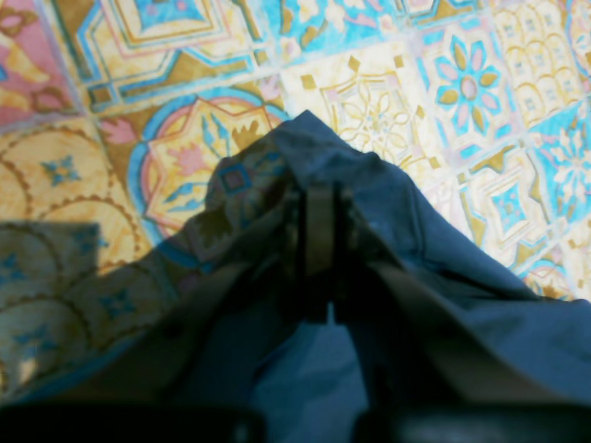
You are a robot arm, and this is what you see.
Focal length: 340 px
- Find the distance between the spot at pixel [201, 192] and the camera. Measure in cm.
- 15.6 centimetres, roughly.
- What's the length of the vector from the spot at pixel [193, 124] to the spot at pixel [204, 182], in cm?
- Roughly 2.7 centimetres.
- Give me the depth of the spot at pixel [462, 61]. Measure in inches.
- I'd say 8.8 inches.
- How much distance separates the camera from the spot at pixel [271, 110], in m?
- Depth: 0.172 metres.
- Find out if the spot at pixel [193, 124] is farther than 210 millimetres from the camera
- no
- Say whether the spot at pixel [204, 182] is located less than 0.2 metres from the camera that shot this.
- yes
